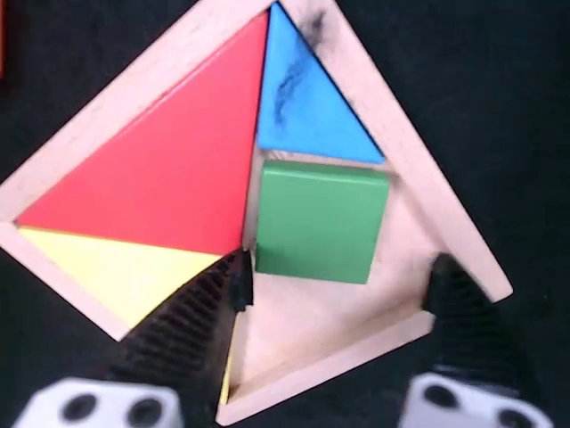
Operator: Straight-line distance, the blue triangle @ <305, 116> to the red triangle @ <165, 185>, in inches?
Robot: Around 1.8 inches, point to point.
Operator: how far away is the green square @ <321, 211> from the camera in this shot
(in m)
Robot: Its depth is about 0.115 metres.
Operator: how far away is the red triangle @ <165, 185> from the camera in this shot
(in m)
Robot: Around 0.118 metres.
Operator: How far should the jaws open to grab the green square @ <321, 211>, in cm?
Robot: 3.5 centimetres or so.
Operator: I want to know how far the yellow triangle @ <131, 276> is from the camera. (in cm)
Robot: It's about 13.5 centimetres away.
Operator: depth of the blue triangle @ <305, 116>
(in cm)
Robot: Looks like 10.4 centimetres.
